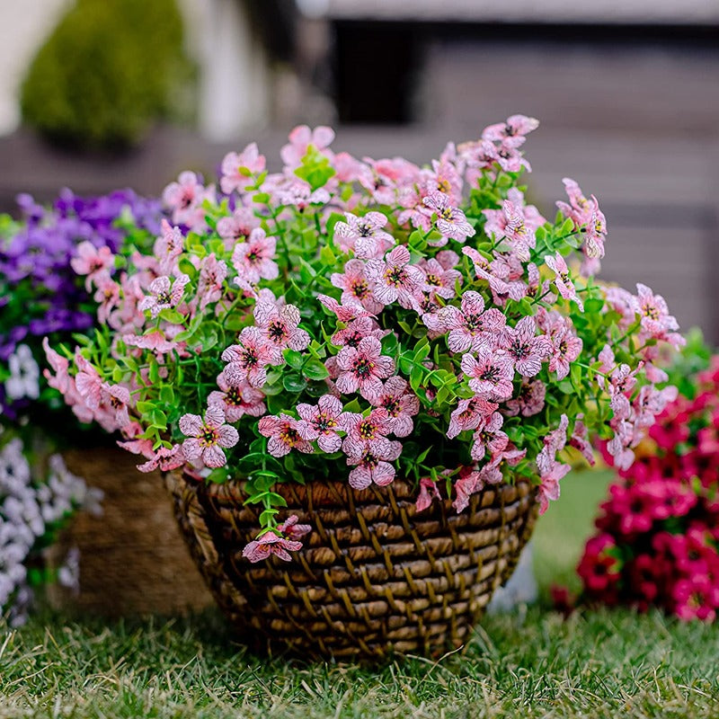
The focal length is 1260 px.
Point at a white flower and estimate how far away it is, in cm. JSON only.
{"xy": [22, 375], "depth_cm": 97.1}
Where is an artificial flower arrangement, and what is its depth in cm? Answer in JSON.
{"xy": [371, 331], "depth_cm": 77.4}
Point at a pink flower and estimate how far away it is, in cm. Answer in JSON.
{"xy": [471, 323], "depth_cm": 77.5}
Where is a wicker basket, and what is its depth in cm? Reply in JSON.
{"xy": [358, 565], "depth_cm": 81.2}
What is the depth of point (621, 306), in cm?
85.9
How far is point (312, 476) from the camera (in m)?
0.80
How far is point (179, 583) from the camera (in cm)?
108.4
